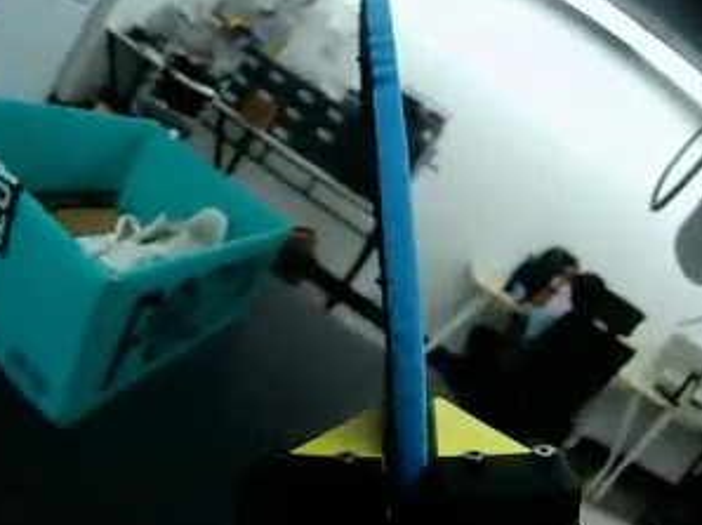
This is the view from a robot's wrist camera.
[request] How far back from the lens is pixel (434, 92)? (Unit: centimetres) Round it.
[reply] about 302 centimetres
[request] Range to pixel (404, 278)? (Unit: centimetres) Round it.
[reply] about 8 centimetres
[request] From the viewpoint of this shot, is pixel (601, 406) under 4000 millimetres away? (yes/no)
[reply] yes
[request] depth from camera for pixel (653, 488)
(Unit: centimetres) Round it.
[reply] about 303 centimetres
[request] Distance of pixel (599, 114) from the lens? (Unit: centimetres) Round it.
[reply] about 282 centimetres
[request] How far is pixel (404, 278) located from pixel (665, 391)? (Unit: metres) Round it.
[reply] about 3.40 metres
